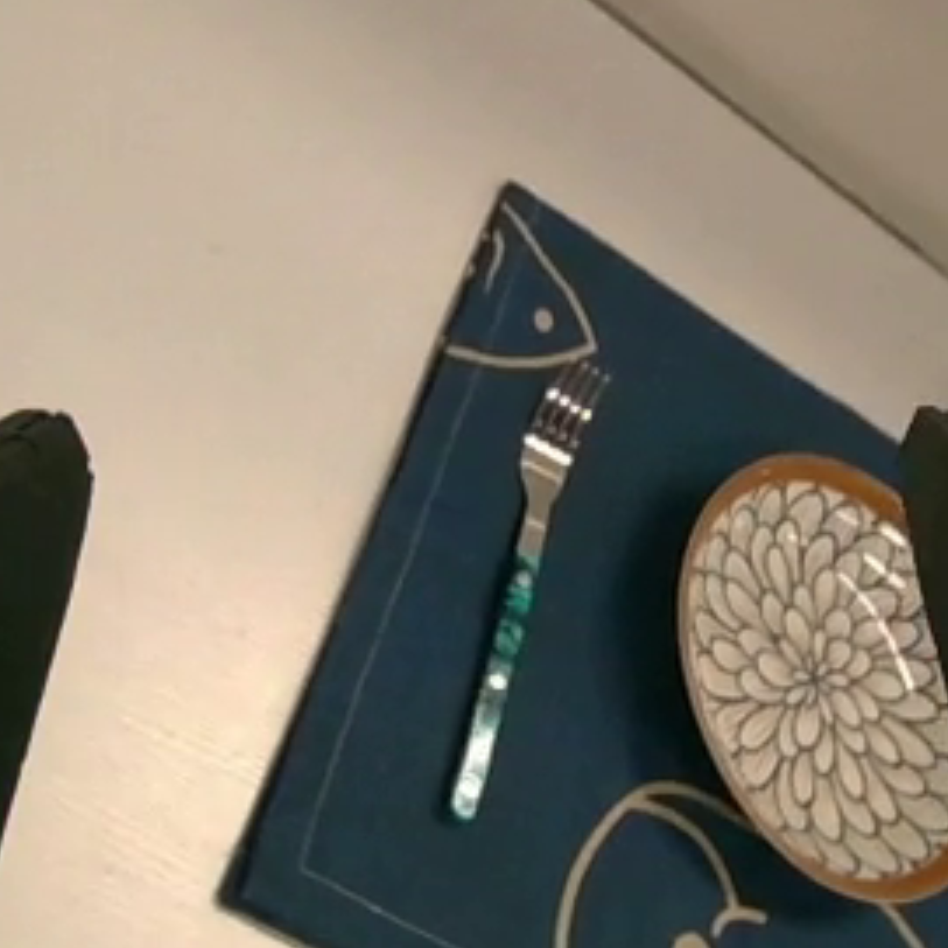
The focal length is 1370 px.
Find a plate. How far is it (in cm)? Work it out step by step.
Pixel: (809, 662)
Endpoints: (762, 463), (869, 898)
Span in pixels = √((869 - 762)² + (898 - 463)²) = 448 px
Real span ≈ 19.8 cm
Depth = focal length × real span / span in pixels = 1370 × 19.8 / 448 = 60.5 cm
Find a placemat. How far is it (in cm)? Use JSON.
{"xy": [610, 918], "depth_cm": 54.6}
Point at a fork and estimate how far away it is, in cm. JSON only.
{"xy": [571, 400], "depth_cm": 65.7}
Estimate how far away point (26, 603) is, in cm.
13.4
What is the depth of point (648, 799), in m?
0.58
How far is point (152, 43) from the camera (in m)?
0.61
